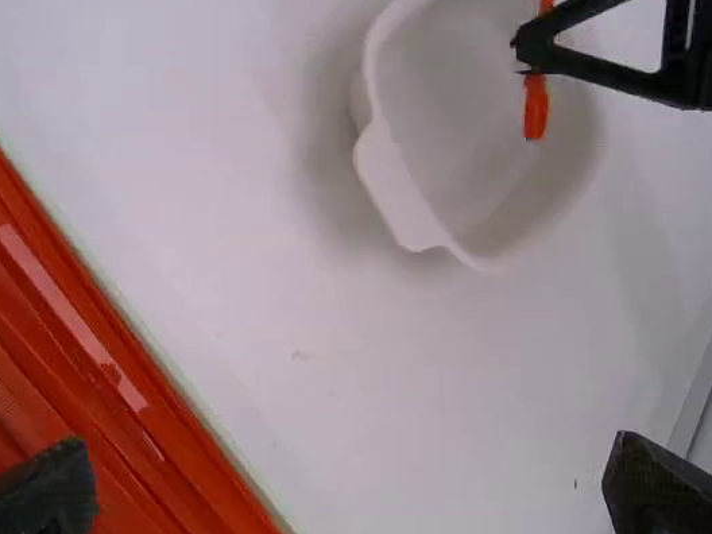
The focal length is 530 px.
- TCP to the bowl at [418, 201] along tool axis: 15.7 cm.
- the bowl at [418, 201] lateral position vs fingertips: Right: 3.1 cm.
